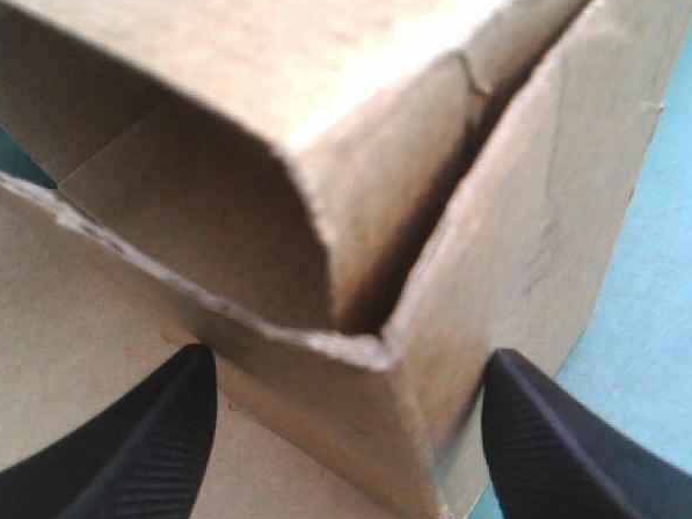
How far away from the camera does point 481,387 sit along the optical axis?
12.6 centimetres

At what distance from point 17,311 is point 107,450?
0.245 metres

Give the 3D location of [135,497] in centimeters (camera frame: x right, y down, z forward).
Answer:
(-2.9, 3.3, 8.1)

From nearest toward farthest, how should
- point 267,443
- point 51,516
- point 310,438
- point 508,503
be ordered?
point 51,516, point 508,503, point 310,438, point 267,443

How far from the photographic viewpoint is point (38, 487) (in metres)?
0.070

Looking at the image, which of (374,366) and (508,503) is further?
(508,503)

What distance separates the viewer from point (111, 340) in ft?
0.890

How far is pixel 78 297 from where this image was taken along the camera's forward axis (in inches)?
11.28

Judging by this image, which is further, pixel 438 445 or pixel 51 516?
pixel 438 445

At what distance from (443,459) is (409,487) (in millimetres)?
22

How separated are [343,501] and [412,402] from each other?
15.0 centimetres

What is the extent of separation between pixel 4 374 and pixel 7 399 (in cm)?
1.3

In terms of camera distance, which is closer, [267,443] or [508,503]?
[508,503]

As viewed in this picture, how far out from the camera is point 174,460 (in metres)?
0.097

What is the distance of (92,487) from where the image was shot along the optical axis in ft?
0.229

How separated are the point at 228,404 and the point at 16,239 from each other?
0.530 feet

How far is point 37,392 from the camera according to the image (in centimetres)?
26.3

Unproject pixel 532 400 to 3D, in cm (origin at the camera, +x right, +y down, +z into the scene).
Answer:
(3.1, 2.3, 9.7)

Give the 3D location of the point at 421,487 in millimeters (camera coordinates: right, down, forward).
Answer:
(17, 51, 132)

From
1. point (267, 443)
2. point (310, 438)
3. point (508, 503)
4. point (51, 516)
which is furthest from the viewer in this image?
point (267, 443)

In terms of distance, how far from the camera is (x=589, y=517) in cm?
7.6

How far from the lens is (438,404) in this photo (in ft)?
0.329

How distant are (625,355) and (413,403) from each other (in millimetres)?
179
